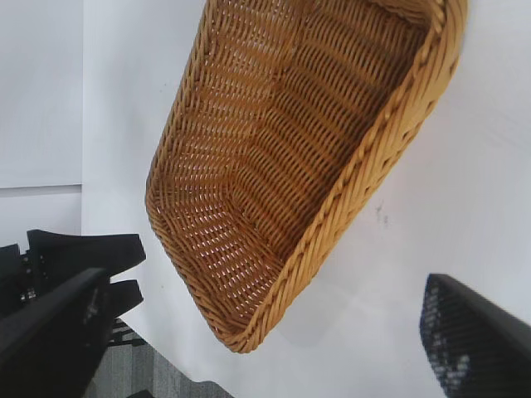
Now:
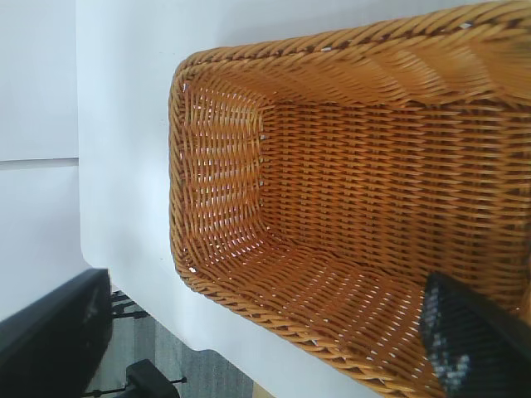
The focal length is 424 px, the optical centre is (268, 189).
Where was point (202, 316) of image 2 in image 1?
[202, 347]
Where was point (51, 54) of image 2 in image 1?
[59, 84]
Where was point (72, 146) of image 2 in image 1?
[77, 173]
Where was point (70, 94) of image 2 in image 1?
[76, 122]
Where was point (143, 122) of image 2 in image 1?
[148, 151]
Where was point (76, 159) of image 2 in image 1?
[80, 186]
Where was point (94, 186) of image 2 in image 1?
[97, 212]
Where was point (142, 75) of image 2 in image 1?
[148, 106]
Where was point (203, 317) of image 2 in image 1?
[203, 348]
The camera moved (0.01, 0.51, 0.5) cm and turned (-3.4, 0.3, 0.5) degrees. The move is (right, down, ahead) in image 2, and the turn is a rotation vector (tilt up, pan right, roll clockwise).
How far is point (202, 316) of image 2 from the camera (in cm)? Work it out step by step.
Match in image 1: (202, 347)
Lens distortion: small
Without the rotation = (202, 347) rotated by (3.4, -0.3, -0.5) degrees = (202, 320)
Parallax in y = 320 - 316 = 4 px, too small to triangulate
Depth by eye ≈ 49.6 cm
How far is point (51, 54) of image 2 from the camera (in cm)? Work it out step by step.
Match in image 1: (59, 84)
Lens distortion: small
Without the rotation = (59, 84) rotated by (3.4, -0.3, -0.5) degrees = (52, 58)
Parallax in y = 58 - 54 = 4 px, too small to triangulate
Depth by eye ≈ 70.4 cm
